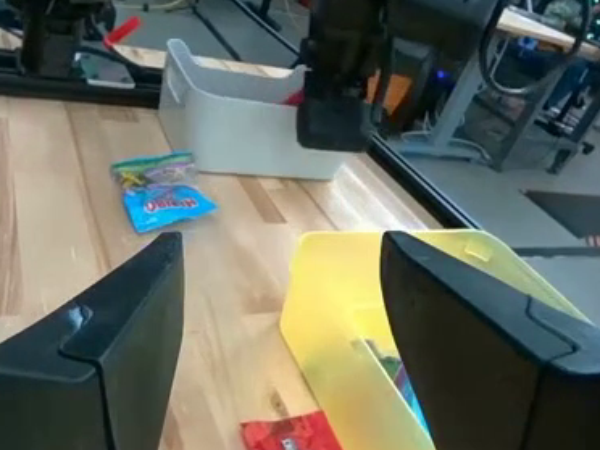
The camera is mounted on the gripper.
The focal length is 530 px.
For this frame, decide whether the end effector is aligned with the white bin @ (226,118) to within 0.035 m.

nope

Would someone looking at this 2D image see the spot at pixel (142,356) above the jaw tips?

nope

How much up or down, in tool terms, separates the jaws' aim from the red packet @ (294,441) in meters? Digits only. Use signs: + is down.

+0.171

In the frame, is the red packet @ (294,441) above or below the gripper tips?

below

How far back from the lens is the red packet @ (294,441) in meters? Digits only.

0.273

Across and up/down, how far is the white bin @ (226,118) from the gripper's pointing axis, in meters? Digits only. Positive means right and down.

(-0.031, +0.060)

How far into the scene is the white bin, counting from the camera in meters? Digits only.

0.454

